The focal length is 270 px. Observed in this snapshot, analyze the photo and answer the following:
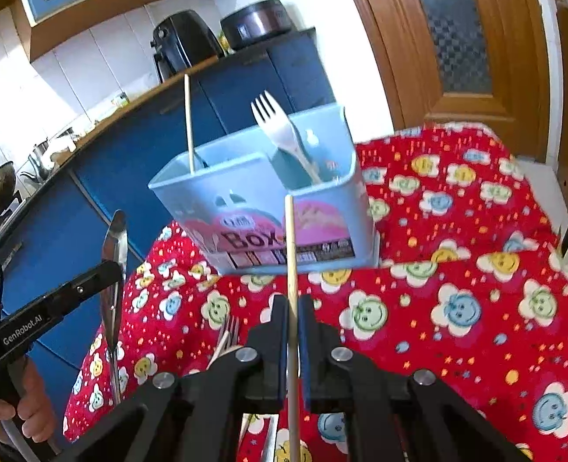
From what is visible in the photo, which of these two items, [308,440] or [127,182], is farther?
[127,182]

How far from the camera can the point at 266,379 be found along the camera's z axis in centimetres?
7.1

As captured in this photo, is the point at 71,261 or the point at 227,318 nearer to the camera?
the point at 227,318

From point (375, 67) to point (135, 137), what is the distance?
1.134 metres

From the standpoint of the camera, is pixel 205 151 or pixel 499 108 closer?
pixel 205 151

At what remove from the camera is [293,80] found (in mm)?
1064

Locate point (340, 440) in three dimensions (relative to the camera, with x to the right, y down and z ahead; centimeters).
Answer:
(3.6, 13.7, 13.4)

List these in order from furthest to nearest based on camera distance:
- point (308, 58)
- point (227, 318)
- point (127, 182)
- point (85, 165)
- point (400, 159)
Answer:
point (308, 58), point (127, 182), point (85, 165), point (400, 159), point (227, 318)

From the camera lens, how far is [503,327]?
134 mm

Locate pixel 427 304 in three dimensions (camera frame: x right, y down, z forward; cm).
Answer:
(10.9, 5.5, 17.7)

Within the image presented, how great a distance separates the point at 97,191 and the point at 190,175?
20.40 inches

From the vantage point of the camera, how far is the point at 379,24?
90.7 cm

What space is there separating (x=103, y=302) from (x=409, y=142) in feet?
1.352

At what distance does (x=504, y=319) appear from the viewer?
0.137 metres

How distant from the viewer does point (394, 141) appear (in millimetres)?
359

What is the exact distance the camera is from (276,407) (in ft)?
0.210

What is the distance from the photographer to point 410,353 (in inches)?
6.30

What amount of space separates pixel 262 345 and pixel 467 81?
4.510 ft

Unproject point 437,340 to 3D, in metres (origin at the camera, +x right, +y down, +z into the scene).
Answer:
(0.109, 0.078, 0.156)

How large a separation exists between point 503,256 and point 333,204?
153mm

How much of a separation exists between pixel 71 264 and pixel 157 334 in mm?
442

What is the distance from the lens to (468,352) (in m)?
0.138

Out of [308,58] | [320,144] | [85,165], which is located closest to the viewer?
[320,144]
